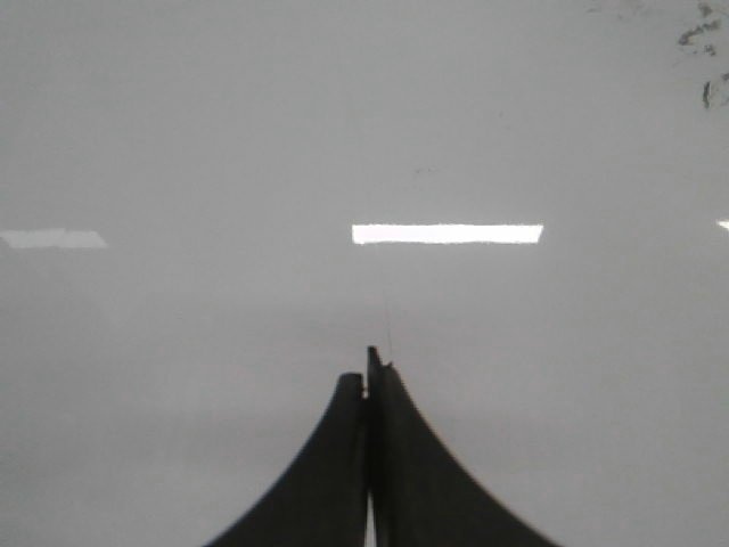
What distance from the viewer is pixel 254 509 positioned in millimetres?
69

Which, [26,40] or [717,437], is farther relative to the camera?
[26,40]

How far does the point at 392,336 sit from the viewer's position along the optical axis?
323 millimetres

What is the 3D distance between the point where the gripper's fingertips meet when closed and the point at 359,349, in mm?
209

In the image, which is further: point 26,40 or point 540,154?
point 26,40

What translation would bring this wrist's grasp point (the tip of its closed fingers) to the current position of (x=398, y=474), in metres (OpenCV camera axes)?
(0.002, -0.003, -0.040)

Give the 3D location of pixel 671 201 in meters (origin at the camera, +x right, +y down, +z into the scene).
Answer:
(0.174, -0.033, 0.316)

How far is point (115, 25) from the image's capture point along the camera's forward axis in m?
0.34

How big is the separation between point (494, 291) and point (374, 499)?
239 mm

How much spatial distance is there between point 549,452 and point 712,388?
0.10m

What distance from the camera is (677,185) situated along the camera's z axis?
316 millimetres

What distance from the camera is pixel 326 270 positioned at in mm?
327

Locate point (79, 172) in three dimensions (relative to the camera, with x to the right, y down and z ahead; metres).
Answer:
(-0.169, -0.052, 0.338)

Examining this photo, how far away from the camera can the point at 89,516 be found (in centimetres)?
33.5

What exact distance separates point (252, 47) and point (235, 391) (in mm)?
203

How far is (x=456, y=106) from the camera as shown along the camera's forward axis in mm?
324

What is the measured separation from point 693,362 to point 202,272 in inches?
11.14

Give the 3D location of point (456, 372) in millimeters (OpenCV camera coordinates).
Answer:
(55, 64, 321)

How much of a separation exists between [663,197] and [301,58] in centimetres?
22.1

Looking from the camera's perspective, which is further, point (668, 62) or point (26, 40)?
point (26, 40)

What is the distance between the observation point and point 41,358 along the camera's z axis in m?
0.34

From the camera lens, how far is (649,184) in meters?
0.32

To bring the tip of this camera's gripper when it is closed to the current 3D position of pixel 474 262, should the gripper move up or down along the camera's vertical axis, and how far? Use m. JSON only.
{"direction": "up", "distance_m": 0.031}

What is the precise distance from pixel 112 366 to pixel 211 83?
0.582 feet

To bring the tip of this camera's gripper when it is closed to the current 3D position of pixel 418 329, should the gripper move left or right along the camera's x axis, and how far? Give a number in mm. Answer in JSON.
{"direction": "right", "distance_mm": 30}
